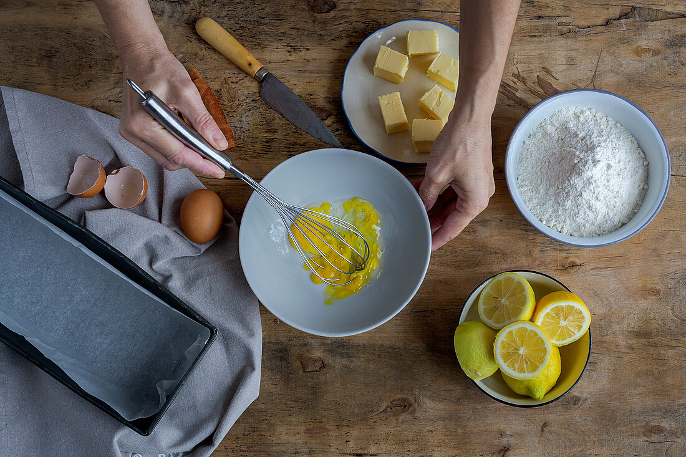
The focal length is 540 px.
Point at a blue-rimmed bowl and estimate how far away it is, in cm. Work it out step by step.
Pixel: (630, 123)
Edge pixels: (514, 128), (668, 185)
Apparent size = √((668 - 514)² + (185 - 128)²) = 164 px
Physical size ≈ 16.0 cm
Distance = focal length · physical size / apparent size = 540 · 16.0 / 164 = 52.7 cm
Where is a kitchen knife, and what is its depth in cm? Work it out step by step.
Pixel: (267, 80)
Edge pixels: (198, 20), (340, 146)
Apparent size = √((340 - 198)² + (146 - 20)²) = 190 px
Physical size ≈ 19.7 cm
Distance = focal length · physical size / apparent size = 540 · 19.7 / 190 = 56.0 cm
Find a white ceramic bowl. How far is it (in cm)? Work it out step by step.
Pixel: (287, 263)
Edge pixels: (252, 288), (417, 196)
Apparent size = √((417 - 252)² + (288 - 196)²) = 189 px
Physical size ≈ 18.9 cm
Distance = focal length · physical size / apparent size = 540 · 18.9 / 189 = 54.0 cm
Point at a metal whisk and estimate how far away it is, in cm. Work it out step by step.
Pixel: (285, 211)
Edge pixels: (126, 81), (363, 268)
Apparent size = √((363 - 126)² + (268 - 81)²) = 302 px
Physical size ≈ 29.7 cm
Distance = focal length · physical size / apparent size = 540 · 29.7 / 302 = 53.1 cm
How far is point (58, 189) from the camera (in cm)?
54.5
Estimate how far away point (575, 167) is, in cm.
51.9
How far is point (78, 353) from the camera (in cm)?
50.2
